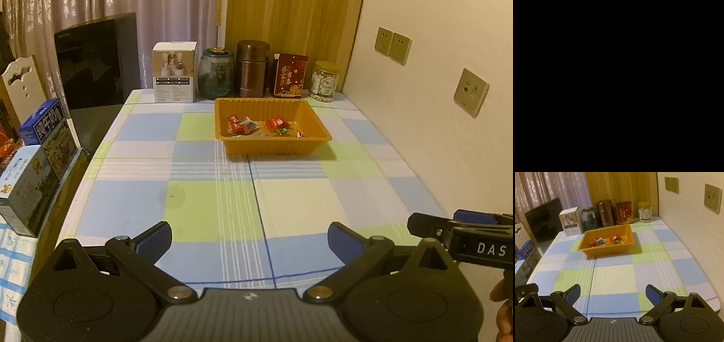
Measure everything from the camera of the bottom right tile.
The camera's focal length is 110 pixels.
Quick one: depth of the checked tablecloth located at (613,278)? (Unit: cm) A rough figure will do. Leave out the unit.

45

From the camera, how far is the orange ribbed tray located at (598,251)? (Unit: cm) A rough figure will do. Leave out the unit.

55

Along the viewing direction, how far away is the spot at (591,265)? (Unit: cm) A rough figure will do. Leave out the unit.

52

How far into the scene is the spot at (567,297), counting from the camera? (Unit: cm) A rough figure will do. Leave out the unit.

9

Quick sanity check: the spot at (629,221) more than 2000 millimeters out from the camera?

No

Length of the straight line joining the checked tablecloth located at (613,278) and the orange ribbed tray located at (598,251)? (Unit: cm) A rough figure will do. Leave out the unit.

17

